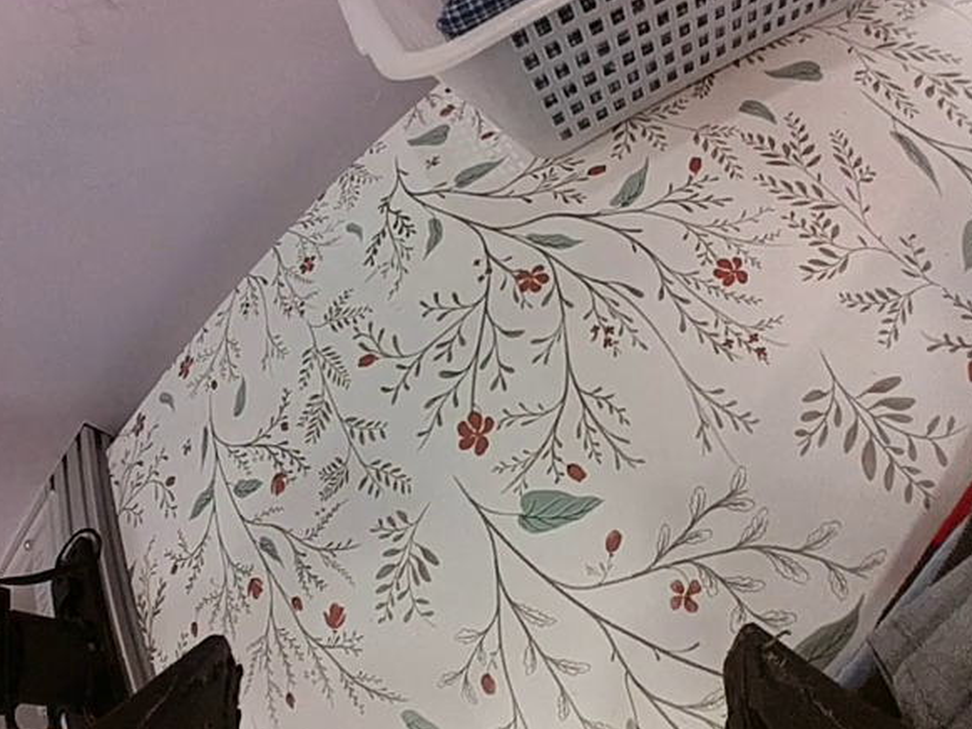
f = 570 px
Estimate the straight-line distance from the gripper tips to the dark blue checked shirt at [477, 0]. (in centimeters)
around 21 centimeters
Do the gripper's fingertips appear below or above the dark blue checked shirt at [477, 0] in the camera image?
below
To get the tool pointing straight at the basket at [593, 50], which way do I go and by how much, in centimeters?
right by 5 centimeters, up by 12 centimeters
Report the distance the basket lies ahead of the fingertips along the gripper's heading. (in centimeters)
around 19 centimeters
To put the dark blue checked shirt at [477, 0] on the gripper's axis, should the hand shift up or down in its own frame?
up
